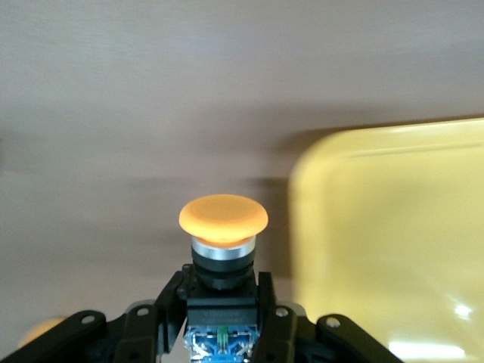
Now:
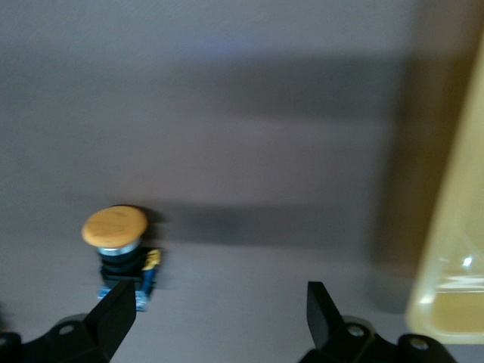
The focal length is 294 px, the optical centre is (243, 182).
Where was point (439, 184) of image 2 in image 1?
hidden
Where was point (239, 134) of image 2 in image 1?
[148, 266]
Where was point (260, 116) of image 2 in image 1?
[162, 254]
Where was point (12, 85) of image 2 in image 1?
out of view
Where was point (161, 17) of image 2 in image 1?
[83, 193]
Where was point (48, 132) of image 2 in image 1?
[1, 268]
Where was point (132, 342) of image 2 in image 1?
out of view
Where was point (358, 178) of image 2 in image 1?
hidden
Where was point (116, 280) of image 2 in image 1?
on the gripper
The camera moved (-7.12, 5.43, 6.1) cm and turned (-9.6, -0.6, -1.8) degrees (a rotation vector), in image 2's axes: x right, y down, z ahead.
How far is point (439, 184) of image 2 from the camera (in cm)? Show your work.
Same point in image 1: hidden, so can't triangulate
Depth ≈ 18.8 cm
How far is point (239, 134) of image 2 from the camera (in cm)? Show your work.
Same point in image 1: (148, 266)
Lens distortion: small
Corrected for the turn = (148, 266) rotated by (9.6, 0.6, 1.8) degrees = (153, 212)
Disparity in x = 153 - 239 = -86 px
Pixels from centre = 153 - 243 = -90 px
Depth = (focal length · move right - pixels from centre · move ahead) / disparity = (294 · (-7.12) - (-90) · 6.1) / (-86) = (-2093.28 - (-549)) / (-86) = -1544.28 / (-86) = 18.0 cm
